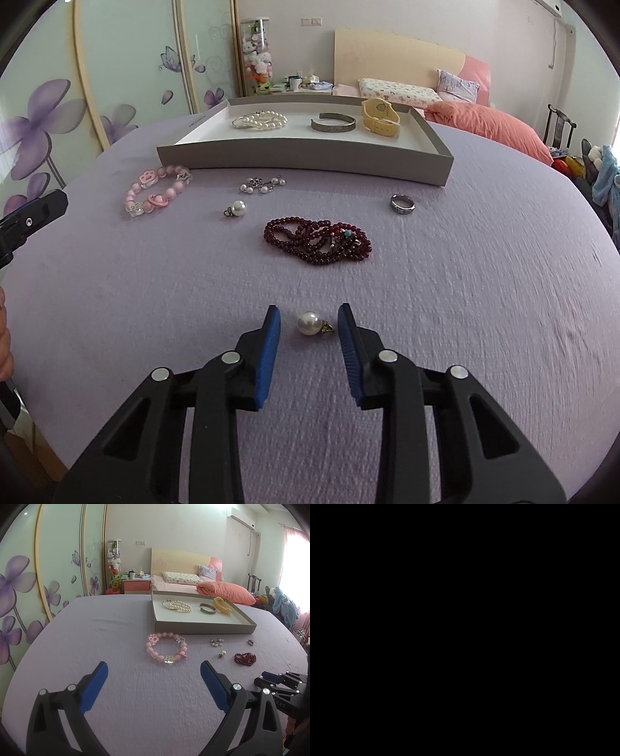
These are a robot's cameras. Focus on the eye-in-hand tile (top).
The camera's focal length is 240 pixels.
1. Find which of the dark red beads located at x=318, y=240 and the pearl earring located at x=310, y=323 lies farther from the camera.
The dark red beads is the more distant one.
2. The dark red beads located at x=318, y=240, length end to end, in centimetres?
I make the dark red beads located at x=318, y=240 about 7.4 centimetres.
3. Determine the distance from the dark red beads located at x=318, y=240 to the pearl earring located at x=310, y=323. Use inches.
About 2.5 inches.
